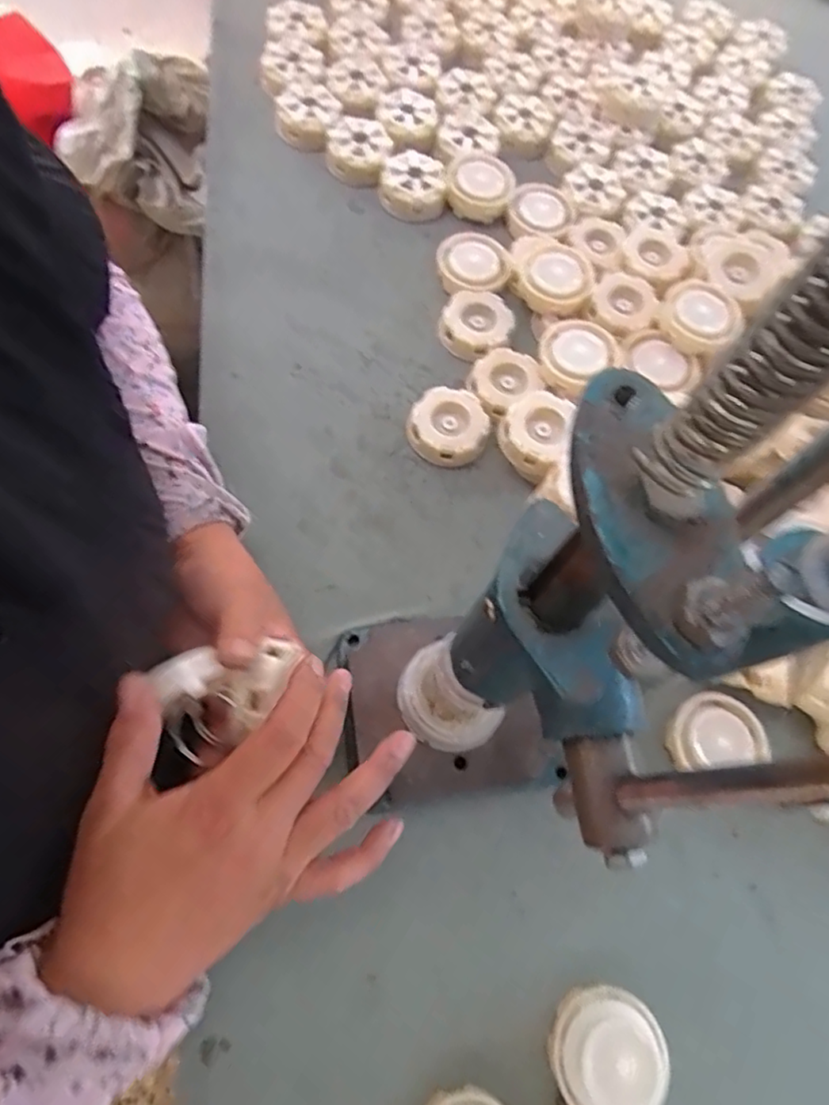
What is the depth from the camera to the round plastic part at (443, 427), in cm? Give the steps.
Edge pixels: (405, 427), (491, 427)
Actual size across the line of sight ~ 6.7 cm
Size in the image = 491 - 405 = 86 px
Focal length ~ 620 px
Depth = focal length * actual size / size in the image = 620 * 6.7 / 86 = 48.3 cm
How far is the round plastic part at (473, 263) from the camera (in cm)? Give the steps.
Edge pixels: (435, 263), (511, 263)
Actual size across the line of sight ~ 6.7 cm
Size in the image = 511 - 435 = 76 px
Depth = focal length * actual size / size in the image = 620 * 6.7 / 76 = 54.7 cm
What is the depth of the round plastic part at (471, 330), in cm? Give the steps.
Edge pixels: (437, 325), (515, 325)
Actual size across the line of sight ~ 6.5 cm
Size in the image = 515 - 437 = 78 px
Depth = focal length * actual size / size in the image = 620 * 6.5 / 78 = 51.7 cm
